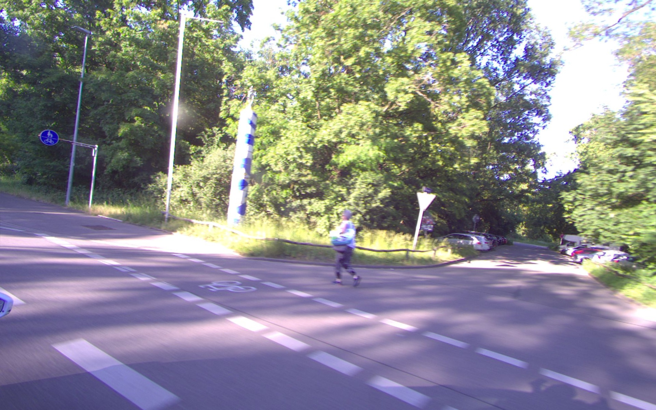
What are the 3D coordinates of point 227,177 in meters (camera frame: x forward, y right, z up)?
(16.35, -4.93, 1.72)

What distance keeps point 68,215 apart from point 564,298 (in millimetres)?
18057

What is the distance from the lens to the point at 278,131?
1647 cm

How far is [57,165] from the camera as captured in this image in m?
19.3

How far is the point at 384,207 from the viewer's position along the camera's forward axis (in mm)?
15878

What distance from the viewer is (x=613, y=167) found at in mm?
15043

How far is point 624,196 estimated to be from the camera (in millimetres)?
15818

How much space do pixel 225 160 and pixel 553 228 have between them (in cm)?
5995

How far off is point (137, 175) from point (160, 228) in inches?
334

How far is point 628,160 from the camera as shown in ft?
50.5

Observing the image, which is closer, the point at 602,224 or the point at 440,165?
the point at 602,224

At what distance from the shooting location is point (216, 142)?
17.9 m

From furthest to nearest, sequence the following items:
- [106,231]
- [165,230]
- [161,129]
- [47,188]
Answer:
[47,188] → [161,129] → [165,230] → [106,231]

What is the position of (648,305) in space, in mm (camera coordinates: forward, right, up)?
(9749, 9231, -2557)

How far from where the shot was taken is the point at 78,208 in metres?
15.6

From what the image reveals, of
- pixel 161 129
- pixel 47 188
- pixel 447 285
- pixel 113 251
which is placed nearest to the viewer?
pixel 113 251

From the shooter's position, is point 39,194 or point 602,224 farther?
point 39,194

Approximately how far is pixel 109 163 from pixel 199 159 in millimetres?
5648

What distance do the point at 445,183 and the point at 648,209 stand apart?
11.3m

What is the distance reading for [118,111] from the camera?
17.9 meters

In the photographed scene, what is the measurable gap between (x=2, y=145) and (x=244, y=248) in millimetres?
31243

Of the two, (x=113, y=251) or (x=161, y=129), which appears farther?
(x=161, y=129)

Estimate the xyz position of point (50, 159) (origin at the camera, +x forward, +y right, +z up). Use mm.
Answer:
(20679, -17094, 3229)
